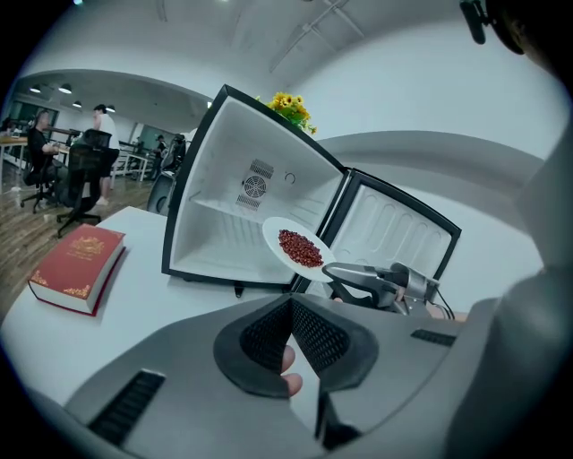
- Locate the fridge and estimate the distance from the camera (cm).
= 224,179, 44.1 cm
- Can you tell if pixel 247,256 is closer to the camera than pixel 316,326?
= No.
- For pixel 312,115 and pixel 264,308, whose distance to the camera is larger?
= pixel 312,115
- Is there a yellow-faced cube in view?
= No.
